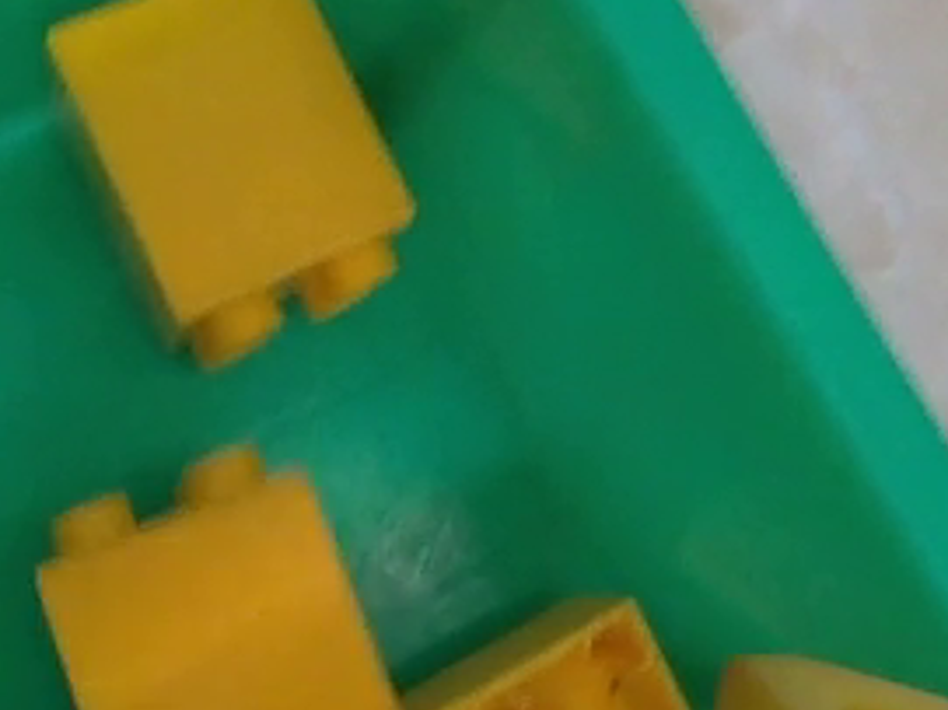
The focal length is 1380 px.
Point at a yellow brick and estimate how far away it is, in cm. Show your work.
Pixel: (229, 127)
Edge pixels: (115, 205), (359, 99)
Apparent span = √((359 − 115)² + (205 − 99)²) = 266 px
Real span ≈ 3.2 cm
Depth = focal length × real span ÷ apparent span = 1380 × 3.2 ÷ 266 = 16.6 cm
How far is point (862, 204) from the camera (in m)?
0.21
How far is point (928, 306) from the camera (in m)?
0.21
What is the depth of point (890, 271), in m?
0.21
